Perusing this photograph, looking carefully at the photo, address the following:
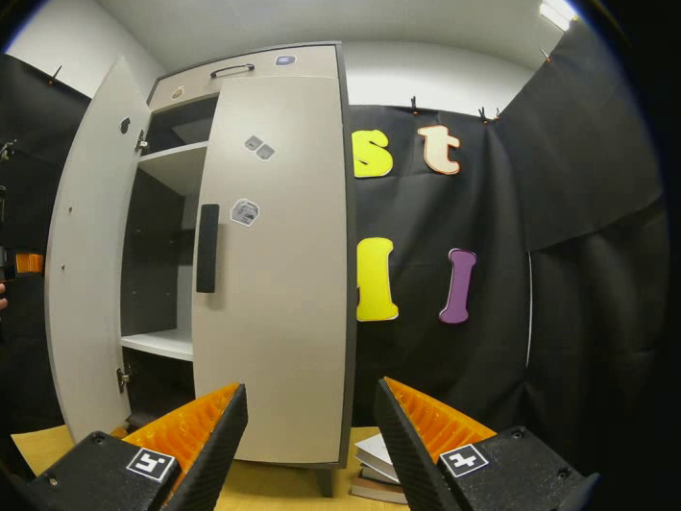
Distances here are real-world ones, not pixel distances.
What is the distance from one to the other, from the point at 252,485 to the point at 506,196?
126.7 centimetres

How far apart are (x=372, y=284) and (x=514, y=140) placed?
924 millimetres

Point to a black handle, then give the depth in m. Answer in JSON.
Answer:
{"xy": [206, 248], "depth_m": 0.395}

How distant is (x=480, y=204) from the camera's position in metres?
0.974

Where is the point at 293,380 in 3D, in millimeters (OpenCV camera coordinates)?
(-63, 201, 375)

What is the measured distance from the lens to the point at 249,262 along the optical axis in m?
0.403

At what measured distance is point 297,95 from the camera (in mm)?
466

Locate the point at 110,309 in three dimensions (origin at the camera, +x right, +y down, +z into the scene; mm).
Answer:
(-506, 123, 481)

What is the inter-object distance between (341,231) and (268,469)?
0.544m

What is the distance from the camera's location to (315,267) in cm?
40.3

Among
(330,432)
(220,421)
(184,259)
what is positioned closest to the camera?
(220,421)

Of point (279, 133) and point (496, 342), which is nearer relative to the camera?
point (279, 133)

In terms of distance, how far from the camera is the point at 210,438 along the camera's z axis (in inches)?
3.15

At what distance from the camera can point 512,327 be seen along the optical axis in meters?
0.896

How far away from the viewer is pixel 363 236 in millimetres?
975

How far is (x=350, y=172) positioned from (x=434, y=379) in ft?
2.781

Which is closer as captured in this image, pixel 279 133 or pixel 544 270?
pixel 279 133

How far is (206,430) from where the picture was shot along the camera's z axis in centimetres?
8.5

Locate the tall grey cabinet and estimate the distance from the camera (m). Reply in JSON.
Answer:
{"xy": [273, 300], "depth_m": 0.394}
